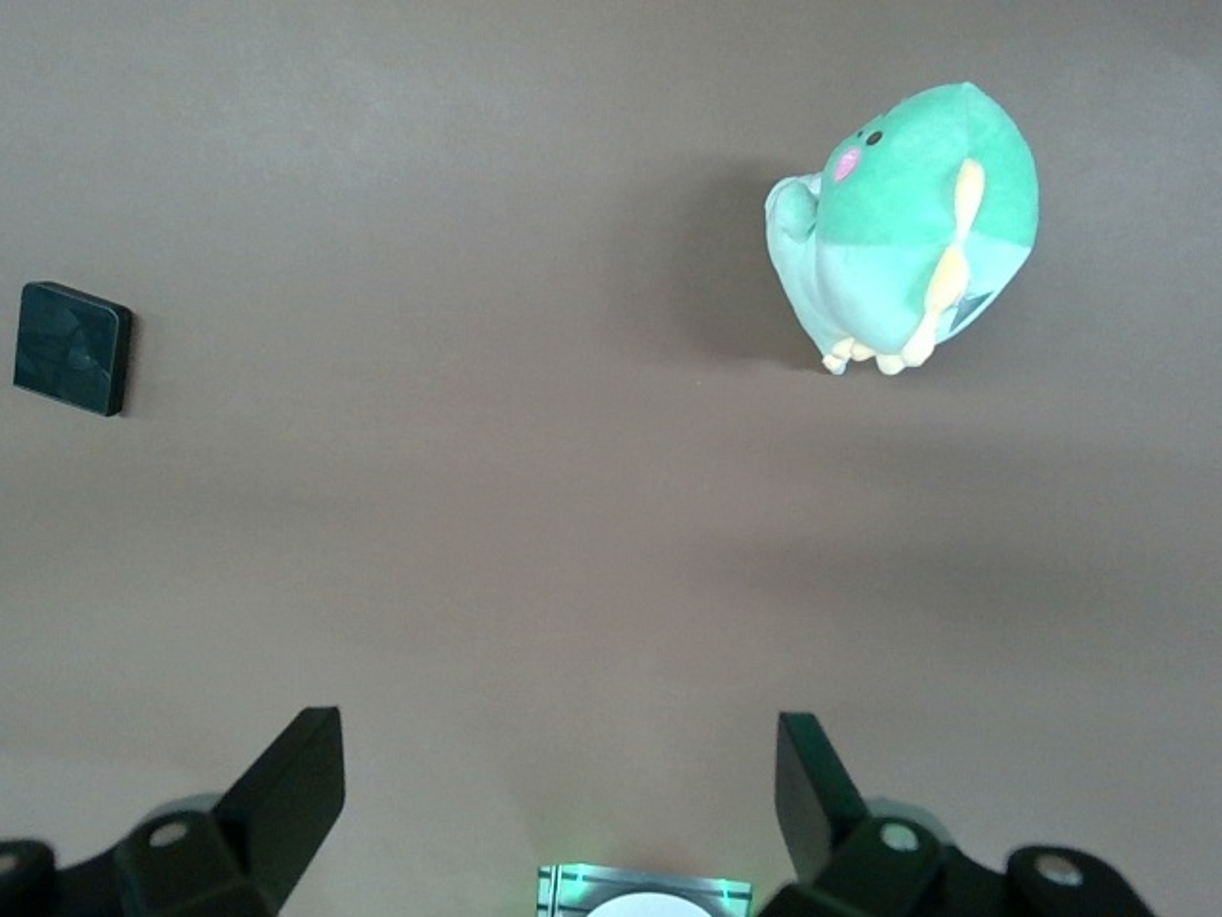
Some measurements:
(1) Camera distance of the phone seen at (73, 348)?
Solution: 0.54 m
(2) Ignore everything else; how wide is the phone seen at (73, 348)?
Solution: 0.08 m
